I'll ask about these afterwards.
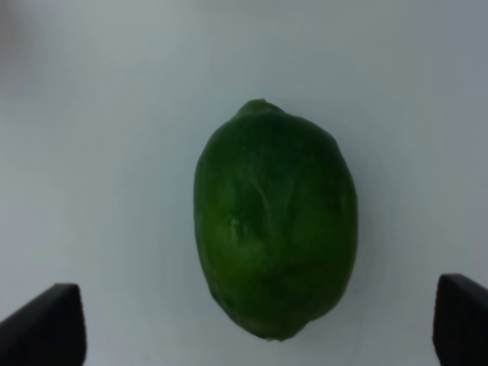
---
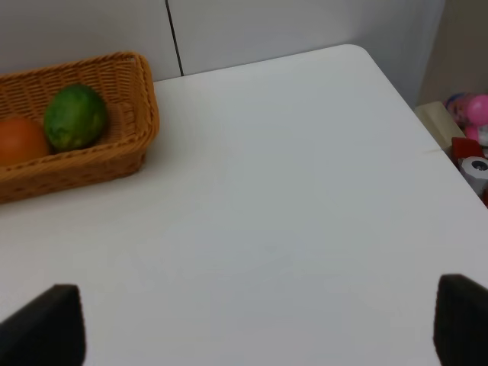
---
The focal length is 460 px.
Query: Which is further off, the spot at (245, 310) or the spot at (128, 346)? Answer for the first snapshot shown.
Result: spot at (128, 346)
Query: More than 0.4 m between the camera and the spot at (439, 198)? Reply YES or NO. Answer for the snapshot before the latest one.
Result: NO
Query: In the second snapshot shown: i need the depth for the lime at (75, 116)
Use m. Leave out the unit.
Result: 0.528
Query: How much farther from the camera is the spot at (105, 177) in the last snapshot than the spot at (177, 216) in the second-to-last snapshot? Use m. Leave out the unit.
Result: 0.320
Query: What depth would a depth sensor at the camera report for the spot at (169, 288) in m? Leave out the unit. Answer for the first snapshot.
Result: 0.209
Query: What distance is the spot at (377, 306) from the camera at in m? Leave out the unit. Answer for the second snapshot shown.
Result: 0.405
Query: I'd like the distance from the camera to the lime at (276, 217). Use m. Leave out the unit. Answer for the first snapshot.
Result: 0.145
